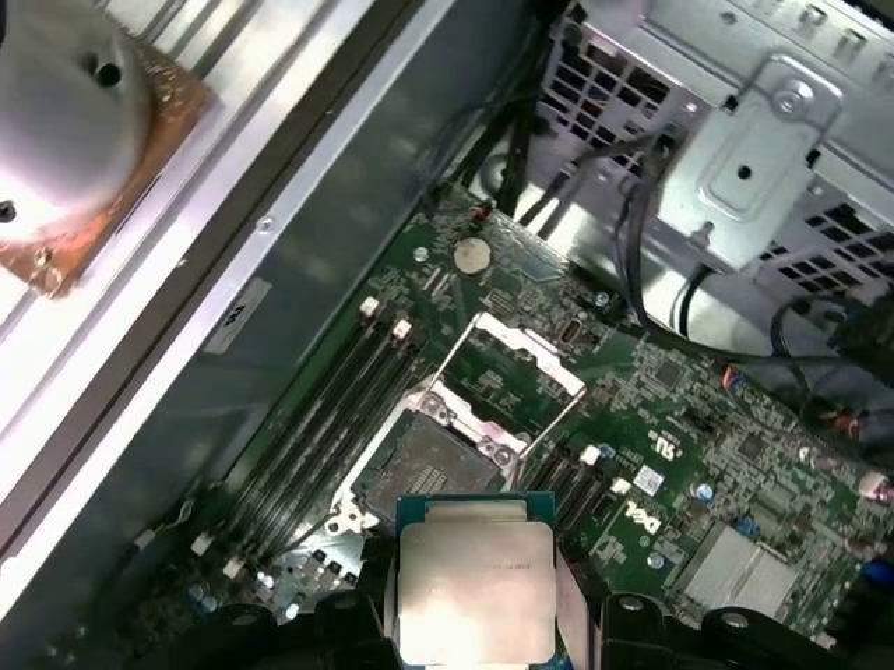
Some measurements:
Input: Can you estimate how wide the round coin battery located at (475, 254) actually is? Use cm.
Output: 2.0 centimeters
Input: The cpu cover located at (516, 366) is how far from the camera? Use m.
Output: 0.298 meters
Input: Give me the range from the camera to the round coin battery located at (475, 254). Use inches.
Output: 11.7 inches
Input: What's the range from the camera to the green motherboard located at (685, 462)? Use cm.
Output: 29.3 centimeters
